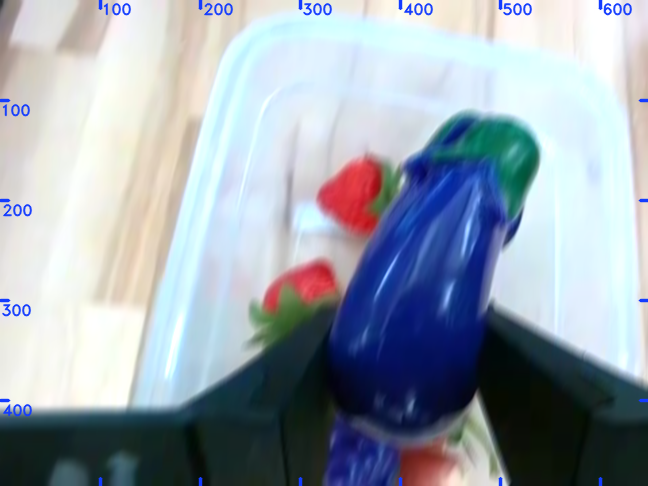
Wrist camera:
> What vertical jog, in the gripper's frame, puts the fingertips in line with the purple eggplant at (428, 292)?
Up 20 mm
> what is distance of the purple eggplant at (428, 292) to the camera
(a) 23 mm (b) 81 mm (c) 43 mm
b
